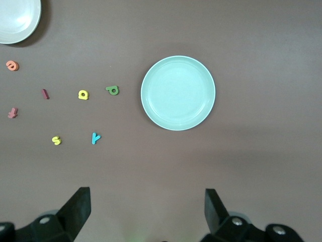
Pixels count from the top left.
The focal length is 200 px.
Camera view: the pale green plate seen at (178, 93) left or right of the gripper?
Right.
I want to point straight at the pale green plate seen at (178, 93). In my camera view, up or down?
Up.
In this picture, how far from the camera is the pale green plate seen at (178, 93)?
Approx. 540 millimetres.
